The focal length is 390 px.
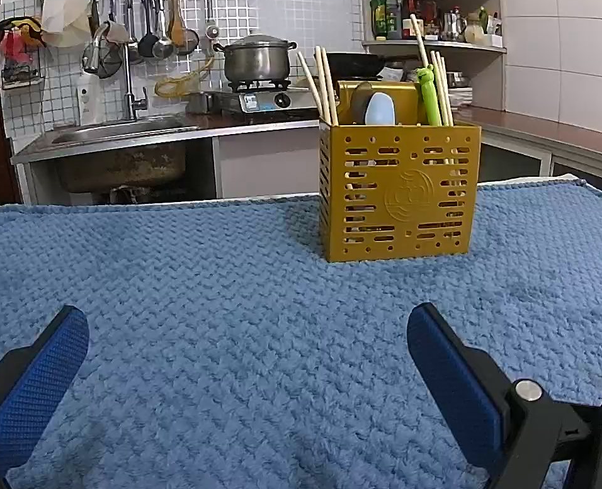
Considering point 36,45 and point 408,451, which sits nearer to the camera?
point 408,451

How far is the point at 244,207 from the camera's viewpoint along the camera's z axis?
19.89 inches

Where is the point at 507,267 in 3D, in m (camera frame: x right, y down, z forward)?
(0.207, 0.028, 0.351)

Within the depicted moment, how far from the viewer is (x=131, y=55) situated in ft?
4.171

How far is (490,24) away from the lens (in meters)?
1.498

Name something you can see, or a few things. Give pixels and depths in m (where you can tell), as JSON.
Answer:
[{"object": "light blue spoon", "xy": [381, 108], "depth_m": 0.373}, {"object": "pot", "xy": [255, 57], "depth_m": 1.227}, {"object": "blue towel", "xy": [233, 303], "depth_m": 0.308}, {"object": "gold slotted utensil holder", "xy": [400, 192], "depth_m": 0.348}, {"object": "steel sink", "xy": [119, 130]}, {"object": "green utensil", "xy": [427, 94], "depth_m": 0.374}]

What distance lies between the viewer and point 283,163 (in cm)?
127.0

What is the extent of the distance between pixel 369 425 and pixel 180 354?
0.433 feet

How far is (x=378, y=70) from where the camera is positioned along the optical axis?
1.433 metres

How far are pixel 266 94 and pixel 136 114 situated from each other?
568mm

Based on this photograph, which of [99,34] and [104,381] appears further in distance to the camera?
[99,34]

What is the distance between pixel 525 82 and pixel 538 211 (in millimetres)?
1464

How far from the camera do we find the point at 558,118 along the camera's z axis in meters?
1.422

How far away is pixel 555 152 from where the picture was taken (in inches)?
38.93

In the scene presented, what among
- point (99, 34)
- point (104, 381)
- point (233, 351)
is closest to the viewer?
point (104, 381)

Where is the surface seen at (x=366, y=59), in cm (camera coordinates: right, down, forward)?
(27.4, -71.0, 138.8)

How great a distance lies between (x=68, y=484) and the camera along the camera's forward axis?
0.474ft

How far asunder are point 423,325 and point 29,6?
1.758 metres
